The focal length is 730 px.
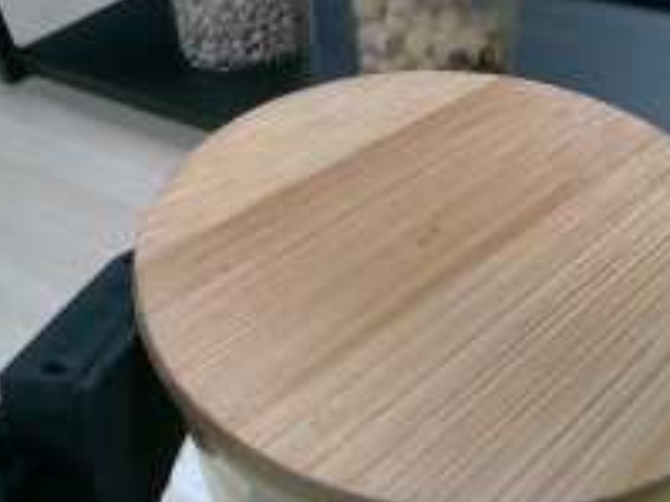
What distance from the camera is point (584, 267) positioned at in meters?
0.081

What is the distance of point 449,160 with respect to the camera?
3.89 inches

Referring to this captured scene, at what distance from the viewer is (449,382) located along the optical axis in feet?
0.228

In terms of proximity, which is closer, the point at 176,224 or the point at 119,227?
the point at 176,224

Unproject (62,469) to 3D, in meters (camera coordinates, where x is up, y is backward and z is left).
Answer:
(-0.022, -0.074, 0.027)

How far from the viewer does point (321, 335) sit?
0.074 m

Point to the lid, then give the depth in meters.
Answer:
(456,284), 0.079 meters

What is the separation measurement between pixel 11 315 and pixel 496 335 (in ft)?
0.757

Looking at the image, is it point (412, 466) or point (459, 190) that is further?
point (459, 190)

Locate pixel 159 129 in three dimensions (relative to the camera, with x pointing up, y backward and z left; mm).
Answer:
(58, -354, 83)

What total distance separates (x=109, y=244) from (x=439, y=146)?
21.3cm

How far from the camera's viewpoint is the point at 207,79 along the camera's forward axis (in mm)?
369

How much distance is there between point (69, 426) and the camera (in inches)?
2.85

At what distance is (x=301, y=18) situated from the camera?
364mm

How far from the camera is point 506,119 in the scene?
11.1cm

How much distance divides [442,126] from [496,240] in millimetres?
31

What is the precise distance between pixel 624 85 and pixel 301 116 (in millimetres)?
284

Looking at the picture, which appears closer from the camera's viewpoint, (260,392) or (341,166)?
(260,392)
